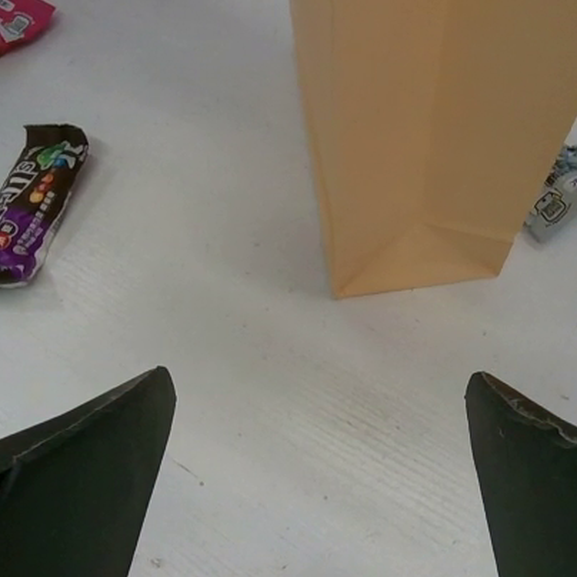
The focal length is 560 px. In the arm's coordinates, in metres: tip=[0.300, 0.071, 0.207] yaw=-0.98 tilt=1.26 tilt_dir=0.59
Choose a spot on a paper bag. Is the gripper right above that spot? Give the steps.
Paper bag: at (446, 82)
Where the gripper would land: (331, 470)
Offset right in the picture ≈ 0.042 m
Offset up in the picture ≈ 0.117 m
Picture right, in the arm's axes = (cos(yaw), sin(yaw)) = (cos(-0.98), sin(-0.98)) = (0.557, -0.830)
Picture up, in the arm's axes = (-sin(yaw), cos(yaw)) = (0.830, 0.557)
Move = offset right × picture right + offset up × picture up = 0.042 × (0.557, -0.830) + 0.117 × (0.830, 0.557) = (0.121, 0.030) m
Goal = tip + move = (0.300, 0.071) + (0.121, 0.030) = (0.421, 0.101) m
Distance to move = √(0.121² + 0.030²) = 0.125 m
Lined up (within 0.02 m)? 0.125 ≥ 0.02, so no
